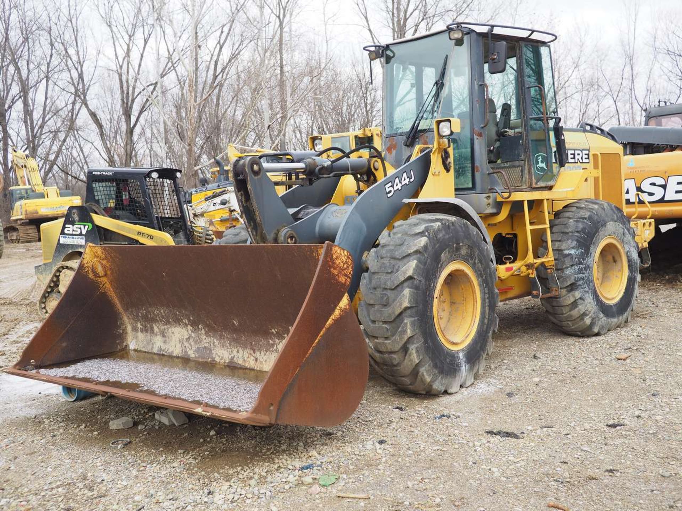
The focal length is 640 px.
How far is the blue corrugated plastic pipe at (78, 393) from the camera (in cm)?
459.8
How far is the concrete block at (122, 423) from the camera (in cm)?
410.9
